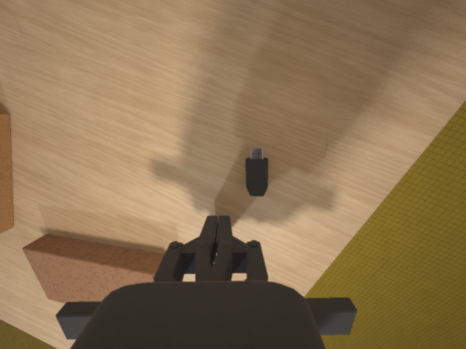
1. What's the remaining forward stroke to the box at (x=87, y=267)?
Roughly 0.9 cm ahead of the tips.
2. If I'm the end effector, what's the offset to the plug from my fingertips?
2.5 cm right, 4.3 cm up and 0.9 cm back from the fingertips.
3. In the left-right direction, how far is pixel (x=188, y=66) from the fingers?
Roughly 1.5 cm left for pixel (x=188, y=66).
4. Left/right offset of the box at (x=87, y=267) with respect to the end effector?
Approximately 11.5 cm left.
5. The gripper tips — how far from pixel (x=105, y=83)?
I estimate 12.0 cm.
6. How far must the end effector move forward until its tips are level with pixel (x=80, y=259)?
Pixel (x=80, y=259): 1.0 cm.
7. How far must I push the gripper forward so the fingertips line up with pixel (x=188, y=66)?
0.5 cm or so.
